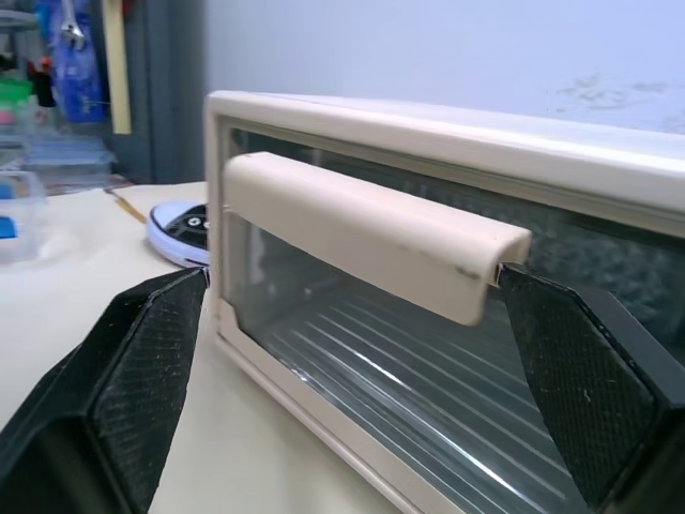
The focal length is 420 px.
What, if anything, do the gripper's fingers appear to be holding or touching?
The fingers are spread apart near a long pale handle and aren't clearly gripping anything.

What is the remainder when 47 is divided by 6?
The remainder is 5.

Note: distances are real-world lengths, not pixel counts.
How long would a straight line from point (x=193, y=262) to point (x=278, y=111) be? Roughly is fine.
around 12in

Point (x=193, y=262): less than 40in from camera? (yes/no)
yes

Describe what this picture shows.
Two black gripper fingers are positioned in front of a white, glass-fronted appliance with a wide handle, on a pale surface with a round white-and-black device and some clutter behind.

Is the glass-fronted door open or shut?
It is shut.

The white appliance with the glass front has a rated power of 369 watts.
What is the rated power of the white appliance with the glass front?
Its rated power is 369 watts.

